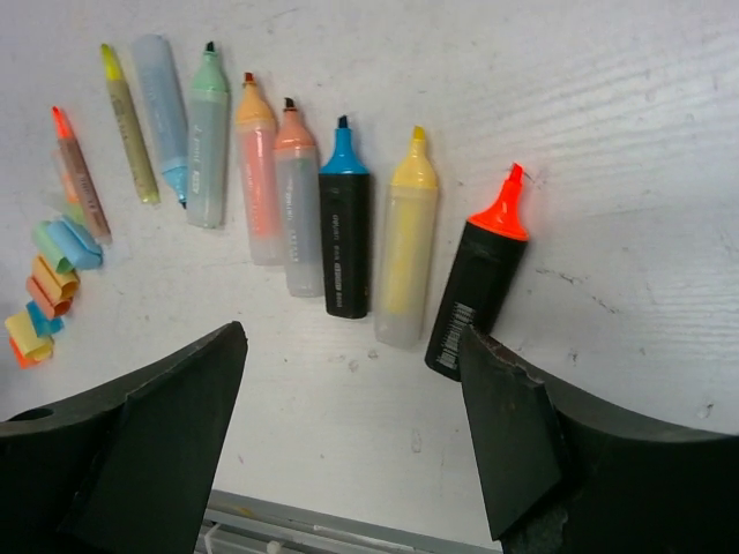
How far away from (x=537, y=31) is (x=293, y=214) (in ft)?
0.446

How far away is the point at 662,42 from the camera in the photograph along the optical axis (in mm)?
159

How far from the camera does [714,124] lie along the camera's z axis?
157 mm

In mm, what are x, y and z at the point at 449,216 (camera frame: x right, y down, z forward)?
(37, -31, 209)

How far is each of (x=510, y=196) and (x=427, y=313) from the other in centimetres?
7.0

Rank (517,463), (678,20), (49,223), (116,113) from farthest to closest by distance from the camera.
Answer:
(49,223), (116,113), (678,20), (517,463)

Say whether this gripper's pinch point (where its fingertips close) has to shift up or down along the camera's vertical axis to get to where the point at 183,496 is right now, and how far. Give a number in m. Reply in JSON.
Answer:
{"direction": "down", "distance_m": 0.031}

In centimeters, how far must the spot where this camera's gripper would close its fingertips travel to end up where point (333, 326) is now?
10.5

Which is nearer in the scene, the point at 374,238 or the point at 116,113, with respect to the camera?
the point at 374,238

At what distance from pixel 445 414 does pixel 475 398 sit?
0.359 ft

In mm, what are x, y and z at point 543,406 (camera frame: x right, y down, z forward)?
(31, 22, 82)

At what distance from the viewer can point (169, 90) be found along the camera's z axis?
266mm

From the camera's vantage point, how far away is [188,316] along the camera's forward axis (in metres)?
0.312

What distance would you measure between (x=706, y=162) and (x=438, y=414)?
15.8 cm

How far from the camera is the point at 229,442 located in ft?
1.043

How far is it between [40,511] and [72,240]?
0.330m

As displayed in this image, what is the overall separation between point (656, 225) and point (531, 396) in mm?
122

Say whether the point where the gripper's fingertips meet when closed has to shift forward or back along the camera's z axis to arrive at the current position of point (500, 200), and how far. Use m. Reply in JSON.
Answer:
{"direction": "forward", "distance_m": 0.036}

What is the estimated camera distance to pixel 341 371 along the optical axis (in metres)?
0.257

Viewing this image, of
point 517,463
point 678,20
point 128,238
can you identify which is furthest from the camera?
point 128,238

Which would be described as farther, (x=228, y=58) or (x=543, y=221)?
(x=228, y=58)

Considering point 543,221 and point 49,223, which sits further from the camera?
point 49,223

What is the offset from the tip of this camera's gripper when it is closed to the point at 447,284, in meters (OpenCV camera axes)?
(0.041, -0.016, 0.055)

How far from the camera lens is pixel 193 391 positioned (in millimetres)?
106

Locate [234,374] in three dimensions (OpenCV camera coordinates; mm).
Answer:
(-41, 28, 138)

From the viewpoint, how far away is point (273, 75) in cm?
23.9

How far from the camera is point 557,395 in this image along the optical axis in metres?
0.088
